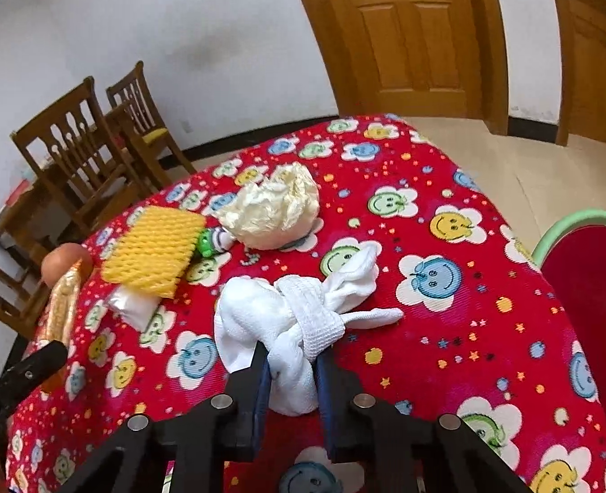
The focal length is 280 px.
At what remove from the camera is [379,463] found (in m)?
0.05

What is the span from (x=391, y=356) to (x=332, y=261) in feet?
0.23

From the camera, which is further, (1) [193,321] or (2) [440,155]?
(2) [440,155]

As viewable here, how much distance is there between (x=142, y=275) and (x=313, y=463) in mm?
151

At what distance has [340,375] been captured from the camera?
8.8cm

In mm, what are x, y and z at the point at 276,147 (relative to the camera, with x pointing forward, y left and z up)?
(320, 32, 120)

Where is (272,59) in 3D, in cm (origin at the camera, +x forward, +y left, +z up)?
(131.3, 16.2, 106.9)

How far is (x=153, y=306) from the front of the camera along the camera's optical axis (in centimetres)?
18.1

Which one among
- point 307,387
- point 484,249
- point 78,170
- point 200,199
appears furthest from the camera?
point 78,170

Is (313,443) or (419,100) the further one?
(419,100)

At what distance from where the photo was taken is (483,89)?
3.831 feet

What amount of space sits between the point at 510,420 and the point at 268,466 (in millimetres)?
111

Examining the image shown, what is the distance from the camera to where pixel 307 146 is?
0.962ft

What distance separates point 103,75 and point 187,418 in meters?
2.56

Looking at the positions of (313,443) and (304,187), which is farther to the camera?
(304,187)

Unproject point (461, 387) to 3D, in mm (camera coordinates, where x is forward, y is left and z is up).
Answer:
(95, -70, -59)

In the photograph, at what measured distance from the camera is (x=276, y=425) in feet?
0.36

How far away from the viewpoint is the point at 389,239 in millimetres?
167

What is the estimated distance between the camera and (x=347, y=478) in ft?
0.28

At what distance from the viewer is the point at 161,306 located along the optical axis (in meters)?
0.19

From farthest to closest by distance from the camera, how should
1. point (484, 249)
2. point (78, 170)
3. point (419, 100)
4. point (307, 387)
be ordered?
point (419, 100), point (78, 170), point (484, 249), point (307, 387)

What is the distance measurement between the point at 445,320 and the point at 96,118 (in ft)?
4.11

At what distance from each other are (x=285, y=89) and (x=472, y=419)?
5.594 ft
